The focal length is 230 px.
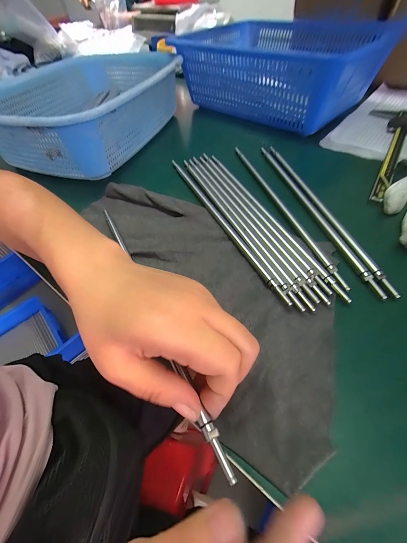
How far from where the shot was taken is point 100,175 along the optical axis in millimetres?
332

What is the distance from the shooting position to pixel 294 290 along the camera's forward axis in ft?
0.645

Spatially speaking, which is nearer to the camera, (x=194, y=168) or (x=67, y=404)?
(x=67, y=404)

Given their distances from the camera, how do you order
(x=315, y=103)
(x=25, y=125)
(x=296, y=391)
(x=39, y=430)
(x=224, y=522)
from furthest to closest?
1. (x=315, y=103)
2. (x=25, y=125)
3. (x=39, y=430)
4. (x=296, y=391)
5. (x=224, y=522)

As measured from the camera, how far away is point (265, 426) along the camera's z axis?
143mm

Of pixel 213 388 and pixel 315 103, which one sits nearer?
pixel 213 388

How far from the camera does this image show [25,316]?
93.1 centimetres

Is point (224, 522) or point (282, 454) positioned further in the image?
point (282, 454)

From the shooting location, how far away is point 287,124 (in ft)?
1.297

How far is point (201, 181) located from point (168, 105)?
0.733 ft

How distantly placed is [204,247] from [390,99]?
1.682 ft

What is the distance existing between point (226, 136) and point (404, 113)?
11.64 inches

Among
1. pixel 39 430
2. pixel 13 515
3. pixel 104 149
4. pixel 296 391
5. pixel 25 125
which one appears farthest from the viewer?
pixel 104 149

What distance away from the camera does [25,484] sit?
206 millimetres

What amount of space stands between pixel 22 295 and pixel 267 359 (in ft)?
3.898

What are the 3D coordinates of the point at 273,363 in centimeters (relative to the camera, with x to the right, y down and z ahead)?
(5.0, 6.6, 16.6)

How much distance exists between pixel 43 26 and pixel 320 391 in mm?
1154

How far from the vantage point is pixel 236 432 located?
0.469ft

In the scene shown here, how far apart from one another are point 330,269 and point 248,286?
2.97 inches

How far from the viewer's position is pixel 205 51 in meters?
0.361

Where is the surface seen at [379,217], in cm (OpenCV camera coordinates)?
(20.6, -6.3, 27.0)

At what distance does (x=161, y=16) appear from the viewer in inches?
27.42

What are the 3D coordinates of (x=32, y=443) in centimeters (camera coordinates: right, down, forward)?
(-17.0, 17.0, 22.9)
